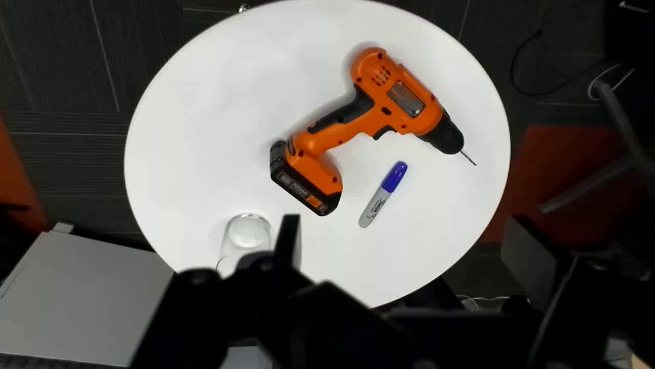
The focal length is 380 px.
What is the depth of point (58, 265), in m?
1.302
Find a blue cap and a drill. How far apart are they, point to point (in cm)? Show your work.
Blue cap: pixel (394, 176), depth ≈ 57.0 cm
Drill: pixel (394, 105), depth ≈ 47.0 cm
Difference across the image ≈ 8.7 cm
Depth difference = 57.0 − 47.0 = 10.0 cm
Straight-line distance = √(difference across the image² + depth difference²) = √(8.7² + 10.0²) = 13.3 cm
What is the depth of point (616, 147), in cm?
161.6
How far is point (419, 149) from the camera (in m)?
0.566
